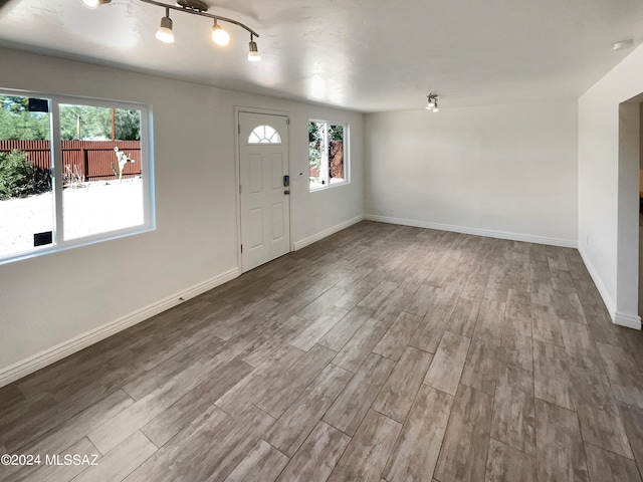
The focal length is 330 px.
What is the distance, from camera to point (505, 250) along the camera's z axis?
17.5 feet

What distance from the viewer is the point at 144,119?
3176 mm

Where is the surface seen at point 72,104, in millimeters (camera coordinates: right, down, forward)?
(-2019, -1105, 2697)

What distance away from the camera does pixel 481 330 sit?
2.98 meters

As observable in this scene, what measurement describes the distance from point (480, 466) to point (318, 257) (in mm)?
3610

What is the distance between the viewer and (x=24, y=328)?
2.47 metres

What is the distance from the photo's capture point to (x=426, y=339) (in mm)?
2844

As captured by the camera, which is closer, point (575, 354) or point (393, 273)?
point (575, 354)

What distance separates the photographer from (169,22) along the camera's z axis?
156cm

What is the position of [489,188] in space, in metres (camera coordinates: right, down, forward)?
(3.03, -0.95, 5.98)

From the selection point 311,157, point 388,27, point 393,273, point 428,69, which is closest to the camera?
point 388,27

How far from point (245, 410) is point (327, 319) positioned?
4.20ft

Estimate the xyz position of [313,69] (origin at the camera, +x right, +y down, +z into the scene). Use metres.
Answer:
(-0.07, -1.56, 3.04)

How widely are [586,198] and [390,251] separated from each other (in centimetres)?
277

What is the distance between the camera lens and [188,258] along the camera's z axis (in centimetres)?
368

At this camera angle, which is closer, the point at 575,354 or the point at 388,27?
the point at 388,27

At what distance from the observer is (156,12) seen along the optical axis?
175 cm

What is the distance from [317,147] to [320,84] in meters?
2.36

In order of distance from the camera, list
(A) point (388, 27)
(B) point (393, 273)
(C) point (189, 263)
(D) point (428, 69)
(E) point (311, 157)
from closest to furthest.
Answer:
(A) point (388, 27)
(D) point (428, 69)
(C) point (189, 263)
(B) point (393, 273)
(E) point (311, 157)

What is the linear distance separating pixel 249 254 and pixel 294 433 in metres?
2.91

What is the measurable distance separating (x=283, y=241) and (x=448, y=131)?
3.77 m

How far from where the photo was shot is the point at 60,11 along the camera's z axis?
1.72 m

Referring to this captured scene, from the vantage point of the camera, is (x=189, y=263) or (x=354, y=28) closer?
(x=354, y=28)
